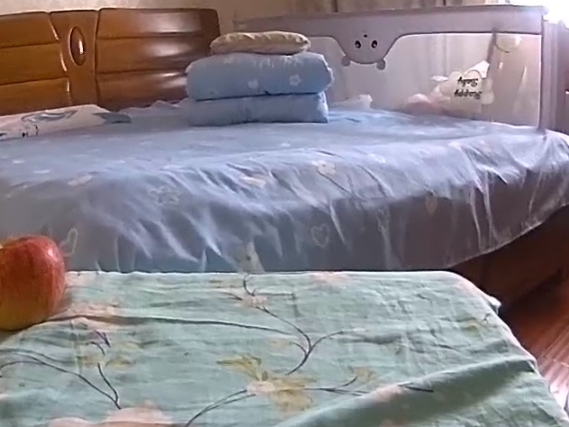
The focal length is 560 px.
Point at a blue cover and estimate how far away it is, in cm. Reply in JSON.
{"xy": [222, 76], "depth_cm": 188.5}
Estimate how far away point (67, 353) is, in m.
0.45
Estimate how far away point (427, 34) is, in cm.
202.4
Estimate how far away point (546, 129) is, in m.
1.68
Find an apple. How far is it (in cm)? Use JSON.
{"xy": [17, 278], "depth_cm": 47.0}
